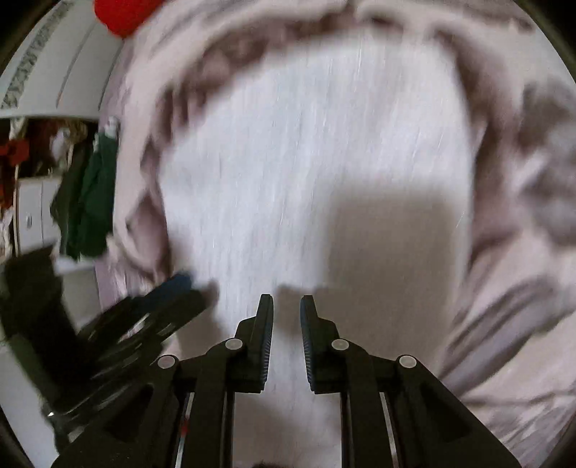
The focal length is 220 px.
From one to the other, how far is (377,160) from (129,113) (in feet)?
1.474

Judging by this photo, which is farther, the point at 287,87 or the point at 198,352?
the point at 198,352

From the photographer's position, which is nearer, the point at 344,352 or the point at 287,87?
the point at 344,352

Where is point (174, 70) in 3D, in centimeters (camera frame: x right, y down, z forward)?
(-16.3, -26.0, 21.9)

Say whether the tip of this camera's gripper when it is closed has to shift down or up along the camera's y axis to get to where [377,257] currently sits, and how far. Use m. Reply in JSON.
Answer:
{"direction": "up", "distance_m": 0.028}

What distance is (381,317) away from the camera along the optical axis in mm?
145

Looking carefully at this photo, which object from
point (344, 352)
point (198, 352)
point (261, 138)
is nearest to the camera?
point (344, 352)

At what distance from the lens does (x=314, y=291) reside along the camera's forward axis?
0.547 feet

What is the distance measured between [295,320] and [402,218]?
116 millimetres

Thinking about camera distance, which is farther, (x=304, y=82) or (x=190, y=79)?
(x=190, y=79)

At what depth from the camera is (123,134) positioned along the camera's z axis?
1.007ft

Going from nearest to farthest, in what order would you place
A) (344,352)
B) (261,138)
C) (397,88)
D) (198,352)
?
(344,352) → (397,88) → (261,138) → (198,352)

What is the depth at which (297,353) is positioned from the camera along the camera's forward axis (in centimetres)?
17.9

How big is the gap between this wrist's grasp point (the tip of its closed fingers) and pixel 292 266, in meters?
0.048

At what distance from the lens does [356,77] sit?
12.5 cm

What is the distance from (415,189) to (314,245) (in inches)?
3.32

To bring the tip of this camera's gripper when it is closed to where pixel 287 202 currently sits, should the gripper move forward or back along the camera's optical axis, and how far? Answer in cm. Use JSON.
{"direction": "forward", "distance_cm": 3.8}

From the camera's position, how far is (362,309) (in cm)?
15.1

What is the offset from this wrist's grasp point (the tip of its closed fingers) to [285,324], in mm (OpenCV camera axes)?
(0, 32, 52)

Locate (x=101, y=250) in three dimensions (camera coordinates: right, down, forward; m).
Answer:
(-0.417, 0.013, 0.374)

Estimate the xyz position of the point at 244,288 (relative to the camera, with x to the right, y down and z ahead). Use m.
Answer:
(-0.037, 0.040, 0.198)

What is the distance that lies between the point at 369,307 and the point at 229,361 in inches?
4.53

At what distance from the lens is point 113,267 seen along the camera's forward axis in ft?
1.294

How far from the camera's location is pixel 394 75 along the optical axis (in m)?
0.112

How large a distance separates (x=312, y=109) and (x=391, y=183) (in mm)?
82

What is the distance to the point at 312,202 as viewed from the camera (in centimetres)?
15.8

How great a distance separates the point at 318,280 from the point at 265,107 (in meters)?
0.152
